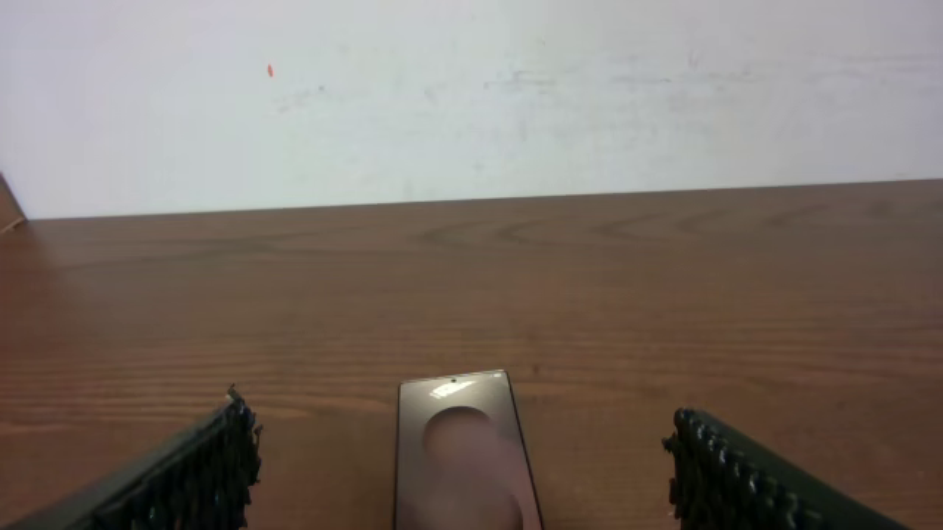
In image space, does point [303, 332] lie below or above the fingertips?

In the picture, point [303, 332] is above the fingertips.

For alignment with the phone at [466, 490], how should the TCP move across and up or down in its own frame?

Move 0.005 m to the left and 0.160 m down.

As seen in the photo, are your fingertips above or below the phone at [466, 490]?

The fingertips appear above the phone at [466, 490] in the photo.

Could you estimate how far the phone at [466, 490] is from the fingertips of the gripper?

Something like 0.197 m.

